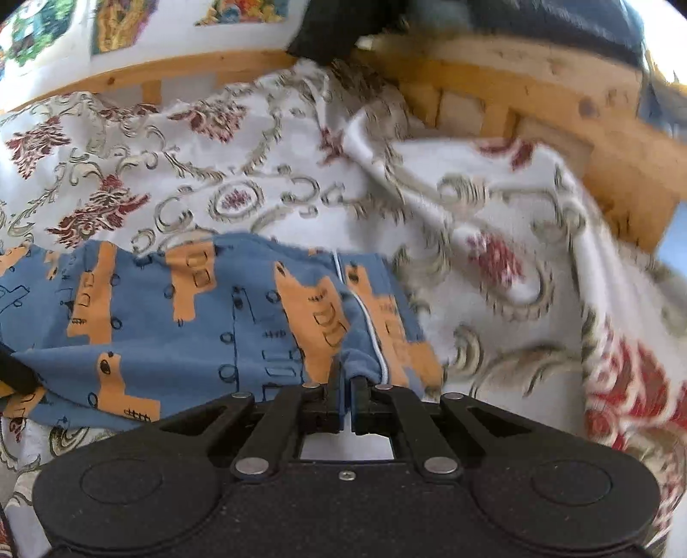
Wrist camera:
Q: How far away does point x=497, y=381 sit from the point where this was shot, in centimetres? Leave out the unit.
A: 16.6
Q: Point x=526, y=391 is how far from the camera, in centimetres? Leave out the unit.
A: 15.3
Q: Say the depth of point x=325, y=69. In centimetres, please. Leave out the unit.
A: 46.3
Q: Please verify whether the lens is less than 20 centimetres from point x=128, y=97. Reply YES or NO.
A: NO
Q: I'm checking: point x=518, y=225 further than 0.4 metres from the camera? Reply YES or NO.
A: NO
